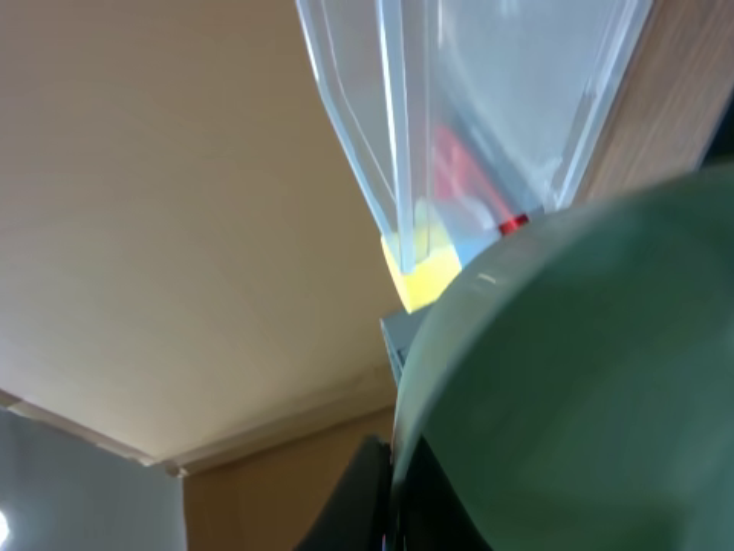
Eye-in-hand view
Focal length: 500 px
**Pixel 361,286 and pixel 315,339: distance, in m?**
approximately 0.165 m

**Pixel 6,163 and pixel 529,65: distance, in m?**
approximately 0.573 m

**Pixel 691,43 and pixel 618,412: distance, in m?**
approximately 0.132 m

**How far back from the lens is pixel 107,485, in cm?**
approximately 211.9 cm

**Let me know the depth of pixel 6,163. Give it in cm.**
approximately 56.6 cm

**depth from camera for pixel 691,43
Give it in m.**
approximately 0.163 m

